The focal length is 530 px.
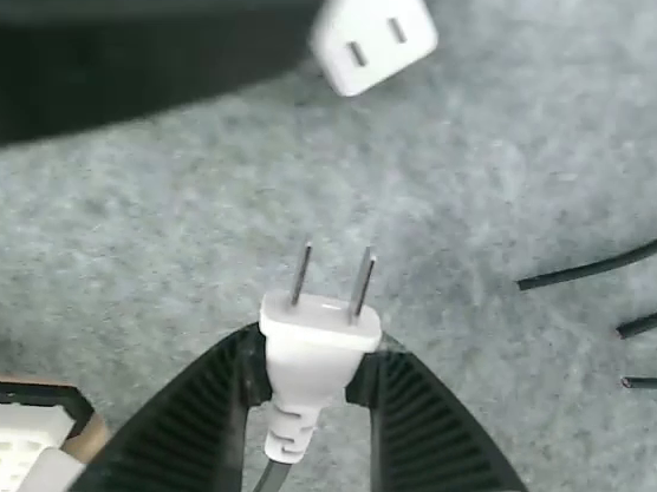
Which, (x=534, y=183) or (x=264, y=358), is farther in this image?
(x=534, y=183)

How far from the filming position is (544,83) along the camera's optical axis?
16.6 centimetres

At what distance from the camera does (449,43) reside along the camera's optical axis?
0.529 feet

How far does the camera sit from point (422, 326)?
198 millimetres

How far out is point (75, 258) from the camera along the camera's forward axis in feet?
0.603

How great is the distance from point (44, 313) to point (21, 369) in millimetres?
27

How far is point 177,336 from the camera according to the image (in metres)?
0.196

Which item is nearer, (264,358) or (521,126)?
(264,358)

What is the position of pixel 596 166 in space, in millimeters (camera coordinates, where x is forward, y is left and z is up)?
(177, -89, 26)

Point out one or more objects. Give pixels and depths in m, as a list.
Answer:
- white outlet socket (373,33): 0.141 m
- two-prong plug (319,326): 0.112 m

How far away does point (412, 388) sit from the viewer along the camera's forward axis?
10.4 centimetres

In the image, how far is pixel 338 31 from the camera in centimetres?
14.0

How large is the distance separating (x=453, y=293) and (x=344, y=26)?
0.329 feet

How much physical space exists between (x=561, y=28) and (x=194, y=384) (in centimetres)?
14.6

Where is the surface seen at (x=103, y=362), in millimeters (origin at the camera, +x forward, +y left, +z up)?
(200, 83, -43)

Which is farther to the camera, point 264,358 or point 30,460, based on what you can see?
point 30,460

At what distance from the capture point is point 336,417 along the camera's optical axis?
21.1 cm

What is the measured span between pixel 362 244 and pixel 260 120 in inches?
2.11
